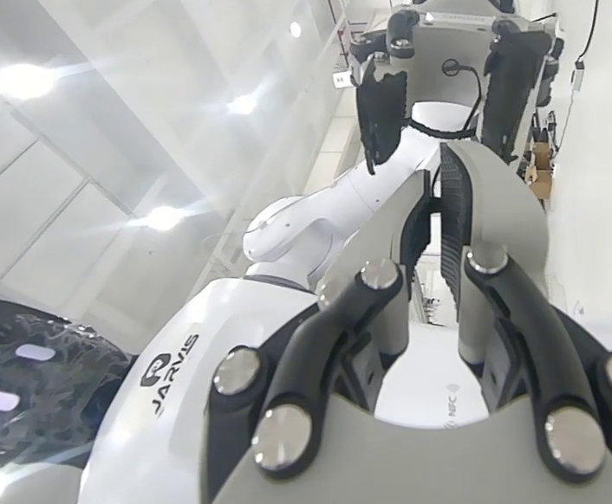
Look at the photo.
Depth of the spot at pixel 50,461 from the viewer (cm)?

64

Which sits further from the lens, the spot at pixel 31,365 or the spot at pixel 348,328?

spot at pixel 31,365

Measure the straight-line distance from the spot at pixel 60,101 to the spot at pixel 50,461. Give it in cm.

468

What's the 3D distance the spot at pixel 348,328 to the spot at pixel 65,164 (cm)?

526

Could you tell me how far apart the spot at pixel 367,321 and the spot at pixel 93,107 really are (cm)?

529

